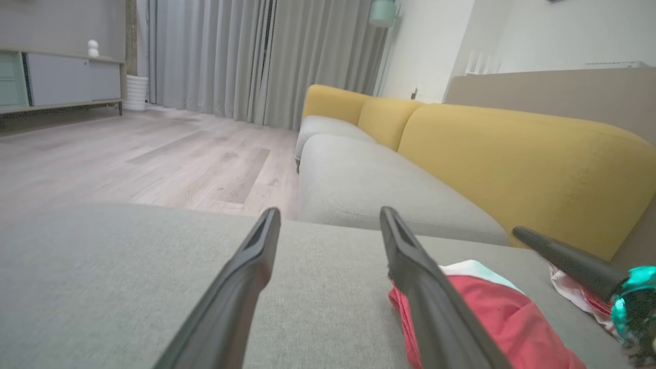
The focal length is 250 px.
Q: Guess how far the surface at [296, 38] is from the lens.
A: Roughly 3164mm from the viewpoint.
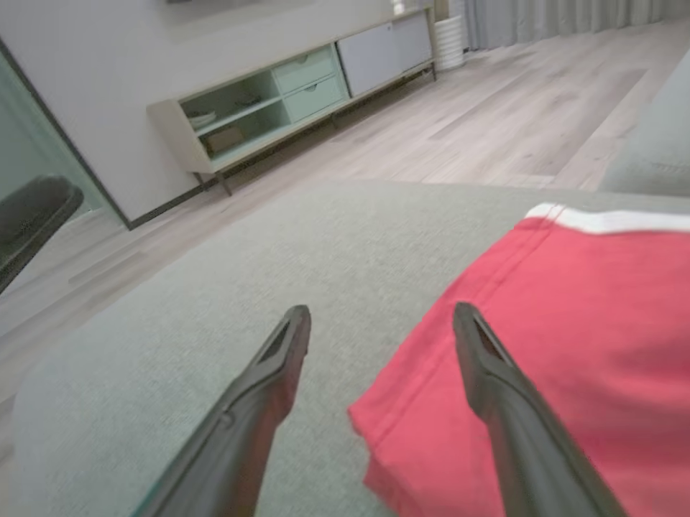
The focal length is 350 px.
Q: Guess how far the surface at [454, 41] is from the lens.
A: Roughly 2875mm from the viewpoint.
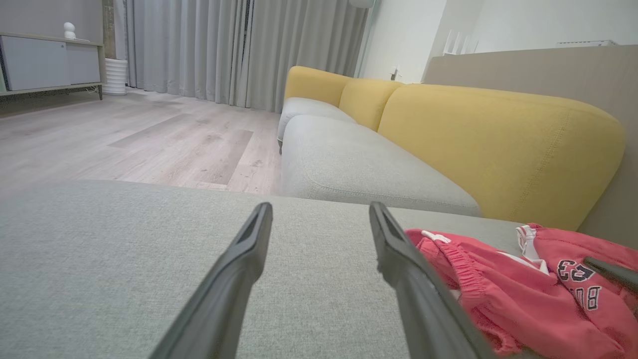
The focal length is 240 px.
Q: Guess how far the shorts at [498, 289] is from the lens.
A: Roughly 198mm from the viewpoint.
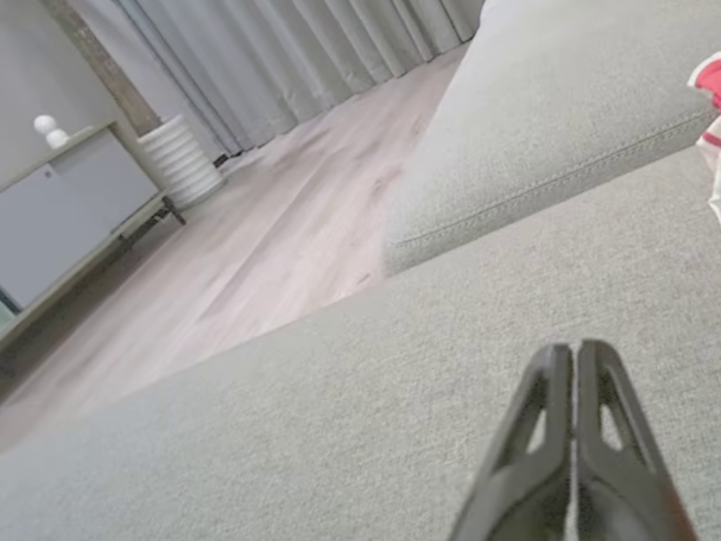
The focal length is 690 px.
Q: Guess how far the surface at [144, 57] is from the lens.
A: Roughly 4019mm from the viewpoint.
